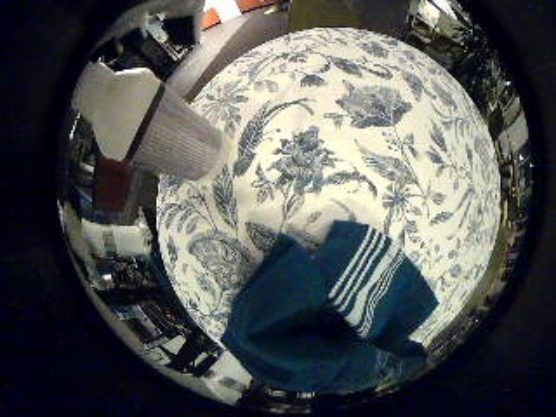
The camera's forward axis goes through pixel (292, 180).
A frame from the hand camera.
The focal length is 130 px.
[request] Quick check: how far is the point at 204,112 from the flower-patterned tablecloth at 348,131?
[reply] 0.235 meters
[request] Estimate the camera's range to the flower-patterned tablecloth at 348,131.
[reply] 0.149 meters
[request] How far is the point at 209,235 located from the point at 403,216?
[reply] 0.245 meters
